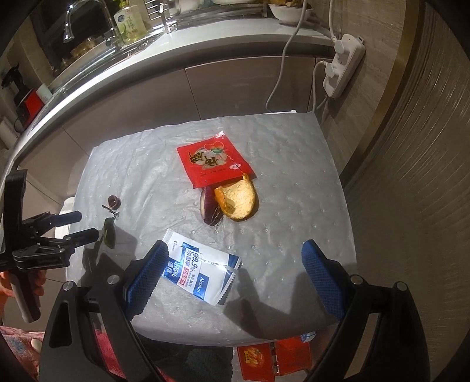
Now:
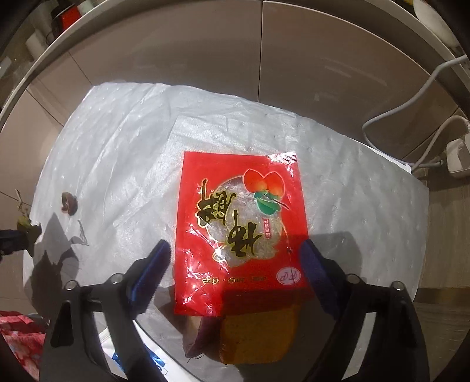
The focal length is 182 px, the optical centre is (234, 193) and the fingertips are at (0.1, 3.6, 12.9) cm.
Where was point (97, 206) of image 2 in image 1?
[137, 191]
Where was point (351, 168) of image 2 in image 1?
[252, 126]
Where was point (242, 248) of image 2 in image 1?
[212, 164]
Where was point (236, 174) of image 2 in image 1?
[201, 147]
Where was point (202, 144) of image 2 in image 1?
[182, 144]
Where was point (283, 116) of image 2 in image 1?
[214, 120]
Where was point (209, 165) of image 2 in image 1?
[188, 148]
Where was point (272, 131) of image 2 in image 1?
[211, 128]
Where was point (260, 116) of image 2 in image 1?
[203, 125]
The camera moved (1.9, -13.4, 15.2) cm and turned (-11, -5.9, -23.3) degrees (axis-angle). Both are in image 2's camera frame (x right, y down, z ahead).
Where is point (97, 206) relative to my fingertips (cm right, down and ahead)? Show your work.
Same point in image 1: (137, 191)
Lens distortion: too large to triangulate
Depth by eye ~ 14.4 cm
Right of the camera ~ -13.7 cm
Down from the camera ~ 1.3 cm
From the fingertips = (right, down, depth) - fingertips = (-13.7, 1.3, 14.4) - (0.1, 3.6, 12.9) = (-13.8, -2.3, 1.5) cm
Between the fingers? no
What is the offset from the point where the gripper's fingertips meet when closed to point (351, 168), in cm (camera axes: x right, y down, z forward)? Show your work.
Same point in image 1: (252, 126)
Lens distortion: too large to triangulate
Depth by eye ~ 14.3 cm
Right of the camera ~ 10.9 cm
Down from the camera ~ -2.3 cm
From the fingertips = (right, down, depth) - fingertips = (10.9, -2.3, 14.3) - (0.1, 3.6, 12.9) = (10.8, -5.9, 1.4) cm
Between the fingers? no
